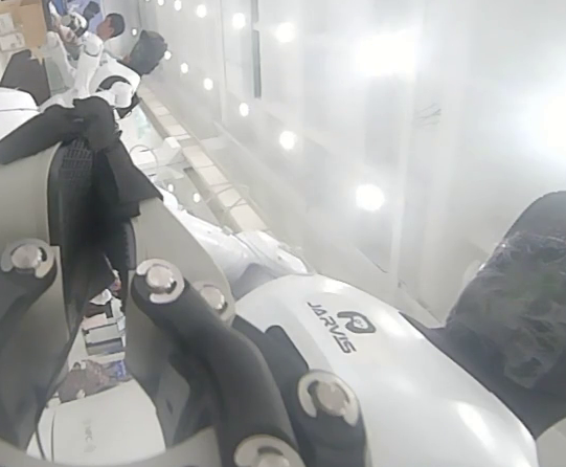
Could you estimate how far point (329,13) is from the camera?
around 5.41m
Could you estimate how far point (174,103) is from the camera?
around 7.00m
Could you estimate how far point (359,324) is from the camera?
around 0.55m
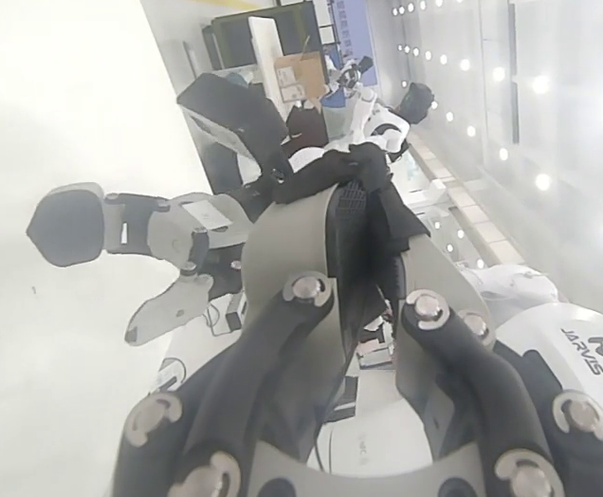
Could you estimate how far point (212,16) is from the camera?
around 3.31m
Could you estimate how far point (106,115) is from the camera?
around 0.61m
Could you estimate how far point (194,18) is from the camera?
around 2.93m
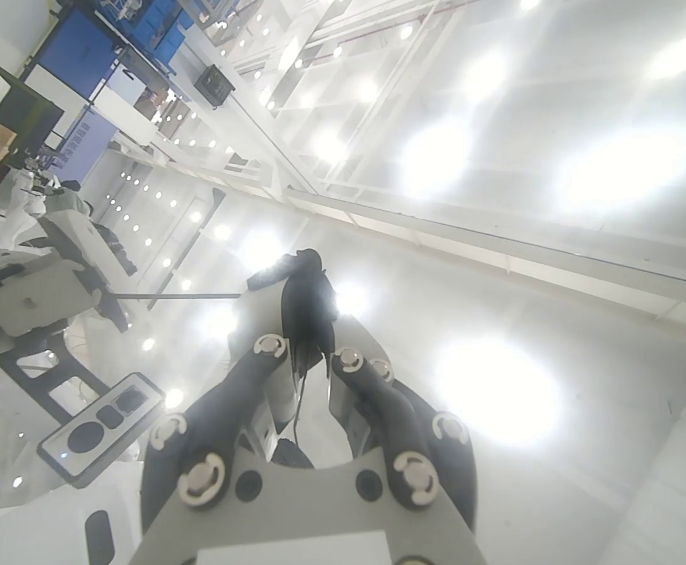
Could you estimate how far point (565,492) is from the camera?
around 2.77m
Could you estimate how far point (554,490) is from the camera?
around 2.81m
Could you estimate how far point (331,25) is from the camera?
around 5.62m
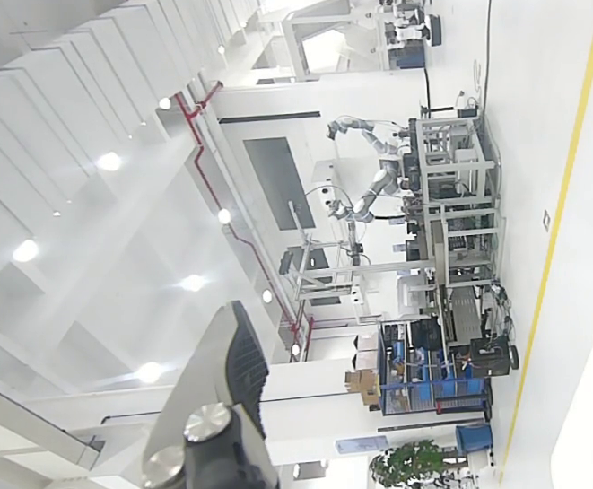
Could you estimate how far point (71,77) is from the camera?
around 4.51m
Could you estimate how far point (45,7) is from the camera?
around 5.08m
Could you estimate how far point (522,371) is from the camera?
around 3.32m
